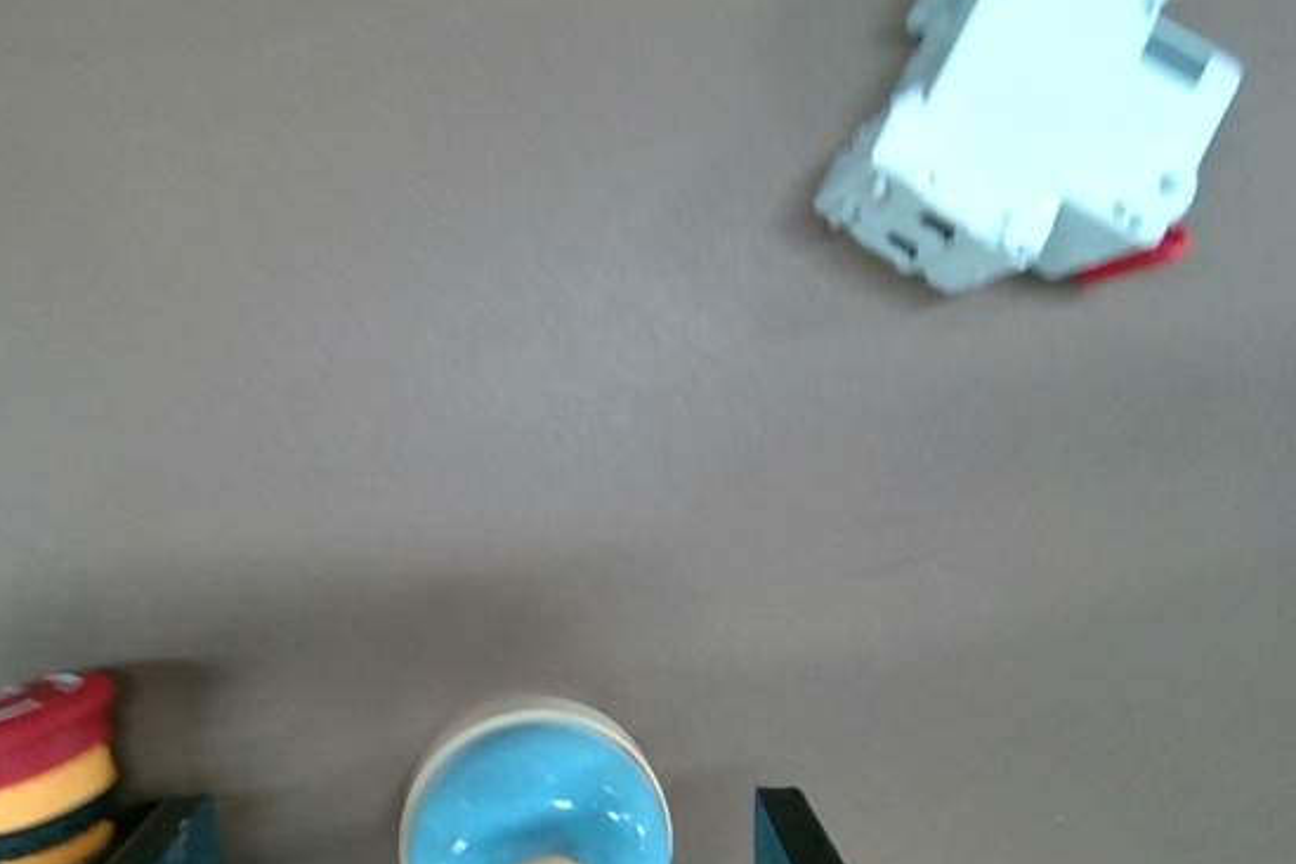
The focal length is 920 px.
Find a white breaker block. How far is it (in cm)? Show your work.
Pixel: (1046, 128)
Edge pixels: (921, 43), (1194, 181)
Apparent size = √((1194 - 921)² + (181 - 43)²) = 306 px
Physical size ≈ 6.7 cm
Distance = focal length × physical size / apparent size = 920 × 6.7 / 306 = 20.1 cm
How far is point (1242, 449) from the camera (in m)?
0.235
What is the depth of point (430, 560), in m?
0.220
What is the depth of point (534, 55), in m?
0.221
